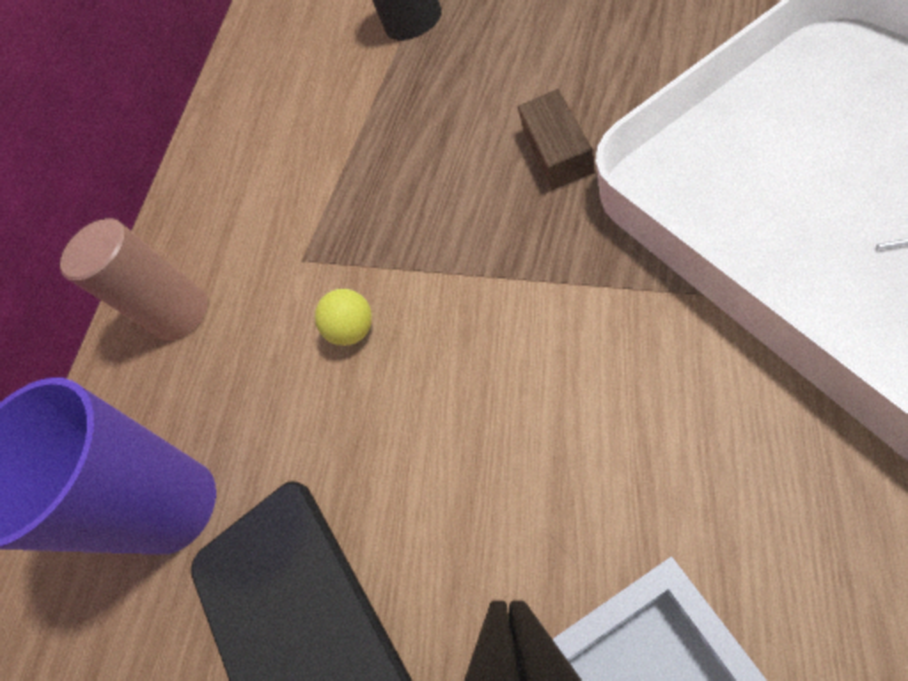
Hand frame: the cylinder at (133, 279)'s up/down offset from the tool axis, in inches? Format: JSON Count up as positive.
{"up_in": 3.9}
how far from the phone are the gripper tips right now
Report lengths in inches. Format: JSON
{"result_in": 5.9}
From the wrist camera view, is the block on the gripper's left side? Format: JSON
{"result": false}
How should I move, left or right, to get my gripper in line with the cup? Format: JSON
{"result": "left"}
Given the gripper's current pointing direction, how far ahead of the fingertips is the cup, in inches? Format: JSON
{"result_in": 3.3}
Q: how far are the fingertips from the ball, in inches? Format: JSON
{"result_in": 7.5}
